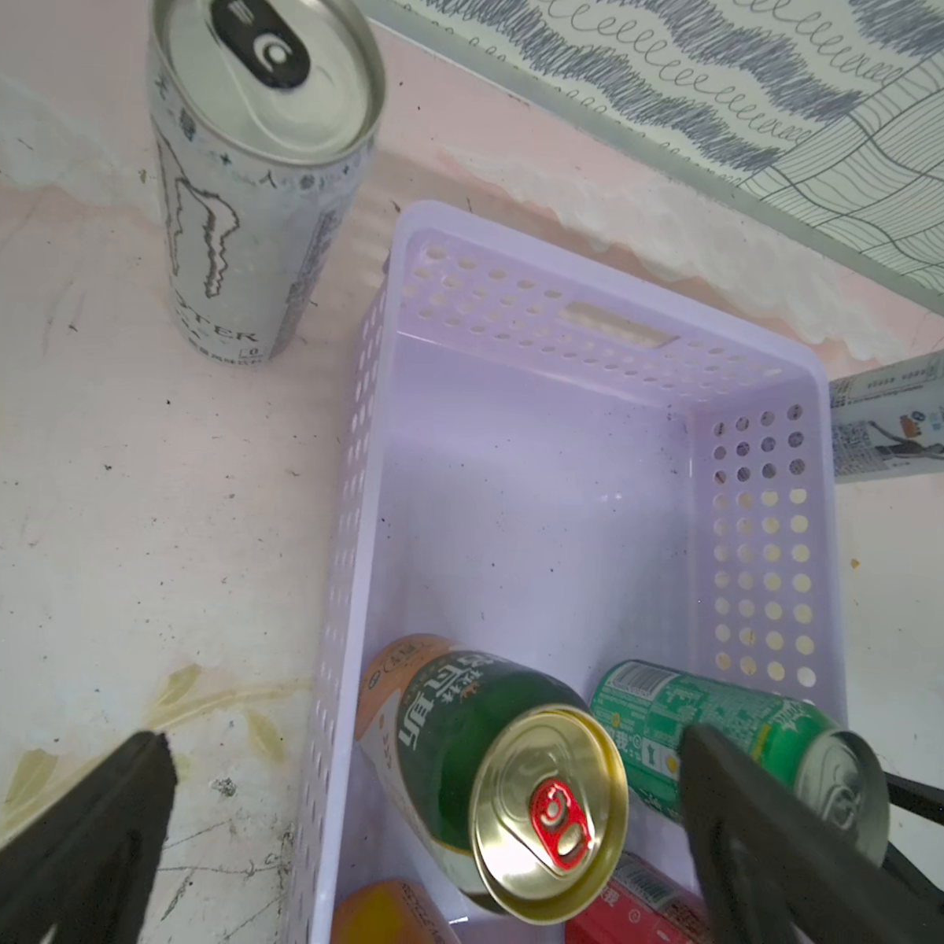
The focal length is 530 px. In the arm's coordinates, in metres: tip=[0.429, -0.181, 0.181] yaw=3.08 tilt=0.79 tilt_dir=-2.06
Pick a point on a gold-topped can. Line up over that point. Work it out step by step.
Gold-topped can: pixel (483, 742)
Spot straight below the gripper: (287, 660)
Error right in the image ≈ 0.041 m
Error up in the image ≈ -0.012 m
Image right, in the arm's axes = (cos(yaw), sin(yaw)) = (cos(3.08), sin(3.08)) = (-0.998, 0.062)
Image up, in the arm's axes = (-sin(yaw), cos(yaw)) = (-0.062, -0.998)
Move = error right * image right + error up * image up = 0.041 * (-0.998, 0.062) + (-0.012) * (-0.062, -0.998) = (-0.040, 0.015) m
Goal = tip + move = (0.429, -0.181) + (-0.040, 0.015) = (0.389, -0.166) m
Distance to move = sqrt((-0.040)^2 + 0.015^2) = 0.043 m
Lined up before moving (within 0.02 m)? 0.043 >= 0.02, so no
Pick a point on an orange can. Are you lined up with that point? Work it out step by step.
Orange can: pixel (389, 912)
Spot straight below the gripper: (287, 660)
Error right in the image ≈ 0.042 m
Error up in the image ≈ -0.089 m
Image right, in the arm's axes = (cos(yaw), sin(yaw)) = (cos(3.08), sin(3.08)) = (-0.998, 0.062)
Image up, in the arm's axes = (-sin(yaw), cos(yaw)) = (-0.062, -0.998)
Move = error right * image right + error up * image up = 0.042 * (-0.998, 0.062) + (-0.089) * (-0.062, -0.998) = (-0.036, 0.091) m
Goal = tip + move = (0.429, -0.181) + (-0.036, 0.091) = (0.393, -0.090) m
Distance to move = sqrt((-0.036)^2 + 0.091^2) = 0.098 m
Lined up (within 0.02 m)? 0.098 >= 0.02, so no
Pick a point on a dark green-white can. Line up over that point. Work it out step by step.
Dark green-white can: pixel (650, 699)
Spot straight below the gripper: (287, 660)
Error right in the image ≈ 0.172 m
Error up in the image ≈ -0.020 m
Image right, in the arm's axes = (cos(yaw), sin(yaw)) = (cos(3.08), sin(3.08)) = (-0.998, 0.062)
Image up, in the arm's axes = (-sin(yaw), cos(yaw)) = (-0.062, -0.998)
Move = error right * image right + error up * image up = 0.172 * (-0.998, 0.062) + (-0.020) * (-0.062, -0.998) = (-0.170, 0.031) m
Goal = tip + move = (0.429, -0.181) + (-0.170, 0.031) = (0.259, -0.150) m
Distance to move = sqrt((-0.170)^2 + 0.031^2) = 0.173 m
Lined up before moving (within 0.02 m)? 0.173 >= 0.02, so no
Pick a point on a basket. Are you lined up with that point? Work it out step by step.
Basket: pixel (588, 489)
Spot straight below the gripper: (287, 660)
Error right in the image ≈ 0.172 m
Error up in the image ≈ 0.085 m
Image right, in the arm's axes = (cos(yaw), sin(yaw)) = (cos(3.08), sin(3.08)) = (-0.998, 0.062)
Image up, in the arm's axes = (-sin(yaw), cos(yaw)) = (-0.062, -0.998)
Move = error right * image right + error up * image up = 0.172 * (-0.998, 0.062) + 0.085 * (-0.062, -0.998) = (-0.177, -0.074) m
Goal = tip + move = (0.429, -0.181) + (-0.177, -0.074) = (0.252, -0.255) m
Distance to move = sqrt((-0.177)^2 + (-0.074)^2) = 0.192 m
Lined up (within 0.02 m)? 0.192 >= 0.02, so no
